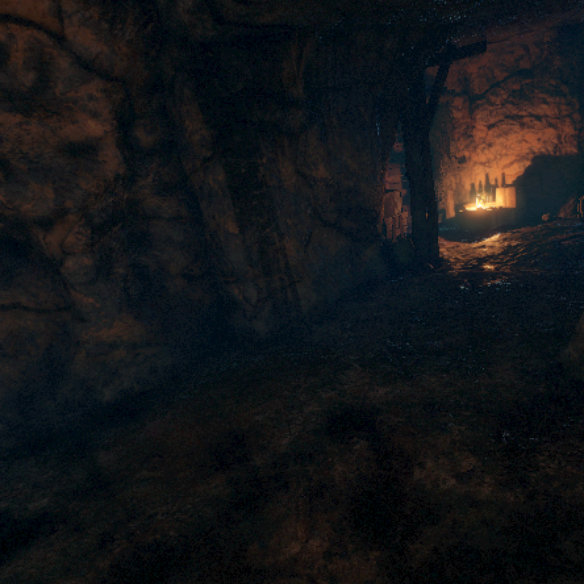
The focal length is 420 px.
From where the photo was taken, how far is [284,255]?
7383 millimetres

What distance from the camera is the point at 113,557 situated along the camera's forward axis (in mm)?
3315

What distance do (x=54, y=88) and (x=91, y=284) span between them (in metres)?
2.52

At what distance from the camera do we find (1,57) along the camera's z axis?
18.2 ft

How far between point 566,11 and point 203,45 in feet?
22.9

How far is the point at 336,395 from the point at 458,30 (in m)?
7.34

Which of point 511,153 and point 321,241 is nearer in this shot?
point 321,241

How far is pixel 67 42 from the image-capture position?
5.62m

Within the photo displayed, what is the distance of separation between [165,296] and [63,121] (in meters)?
2.98

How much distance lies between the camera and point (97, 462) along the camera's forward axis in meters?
4.78

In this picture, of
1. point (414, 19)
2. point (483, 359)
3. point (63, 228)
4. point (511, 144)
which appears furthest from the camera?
point (511, 144)

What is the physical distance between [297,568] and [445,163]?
42.8 ft

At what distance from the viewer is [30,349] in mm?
6742

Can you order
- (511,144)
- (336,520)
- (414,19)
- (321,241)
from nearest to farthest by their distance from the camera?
(336,520)
(414,19)
(321,241)
(511,144)

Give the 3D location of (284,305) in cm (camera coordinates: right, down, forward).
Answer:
(-11, 27, 748)

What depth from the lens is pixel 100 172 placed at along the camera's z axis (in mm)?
6567

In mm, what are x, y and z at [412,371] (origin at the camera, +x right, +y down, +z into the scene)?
(1549, 1029, 5199)

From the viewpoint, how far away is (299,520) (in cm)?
325

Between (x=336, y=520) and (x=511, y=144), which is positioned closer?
(x=336, y=520)

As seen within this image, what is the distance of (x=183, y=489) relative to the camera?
3.96 metres

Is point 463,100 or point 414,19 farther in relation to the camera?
point 463,100

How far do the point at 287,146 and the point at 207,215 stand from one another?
1753mm

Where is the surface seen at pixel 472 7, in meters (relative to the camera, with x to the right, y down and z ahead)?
(2.91, -4.48, 7.04)
